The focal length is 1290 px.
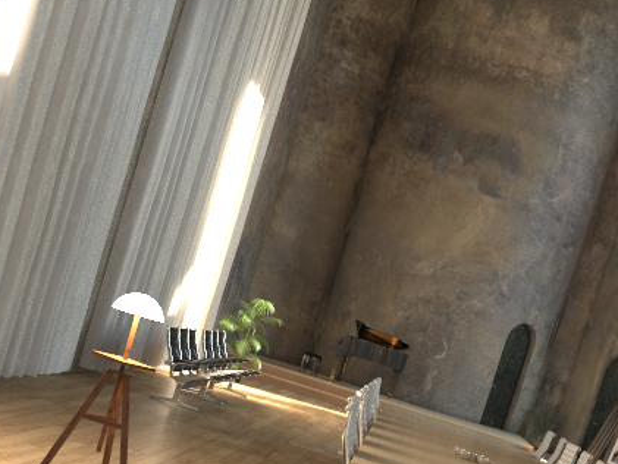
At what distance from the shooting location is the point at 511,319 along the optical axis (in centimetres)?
2643

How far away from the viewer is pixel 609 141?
27.5m

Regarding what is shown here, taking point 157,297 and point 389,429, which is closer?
point 389,429

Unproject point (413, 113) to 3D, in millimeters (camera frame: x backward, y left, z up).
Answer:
(-27295, -2164, 2384)

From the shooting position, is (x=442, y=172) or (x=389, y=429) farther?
(x=442, y=172)

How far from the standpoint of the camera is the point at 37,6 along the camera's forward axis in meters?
10.3

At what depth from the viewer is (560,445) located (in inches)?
489

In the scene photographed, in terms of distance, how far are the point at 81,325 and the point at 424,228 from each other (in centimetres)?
1327

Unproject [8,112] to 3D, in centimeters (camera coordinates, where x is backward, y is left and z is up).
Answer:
(-1022, 223, 85)

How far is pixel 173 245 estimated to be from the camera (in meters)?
17.7

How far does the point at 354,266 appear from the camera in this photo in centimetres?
2740

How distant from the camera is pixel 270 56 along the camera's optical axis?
20.7 meters

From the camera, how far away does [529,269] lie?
87.0ft

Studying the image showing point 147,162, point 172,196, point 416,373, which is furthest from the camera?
point 416,373

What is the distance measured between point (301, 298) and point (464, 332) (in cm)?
361

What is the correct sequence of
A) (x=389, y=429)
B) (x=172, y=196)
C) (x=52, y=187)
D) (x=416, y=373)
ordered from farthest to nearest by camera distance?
(x=416, y=373) > (x=172, y=196) > (x=52, y=187) > (x=389, y=429)

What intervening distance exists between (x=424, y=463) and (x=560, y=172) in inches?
763

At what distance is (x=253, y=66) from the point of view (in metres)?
19.5

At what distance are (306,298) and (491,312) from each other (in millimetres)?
3994

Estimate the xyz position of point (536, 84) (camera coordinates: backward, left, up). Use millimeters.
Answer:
(-26451, -4566, 2919)

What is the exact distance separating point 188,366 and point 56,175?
449cm

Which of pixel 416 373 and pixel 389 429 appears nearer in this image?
pixel 389 429

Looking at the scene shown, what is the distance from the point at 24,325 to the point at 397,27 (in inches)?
687
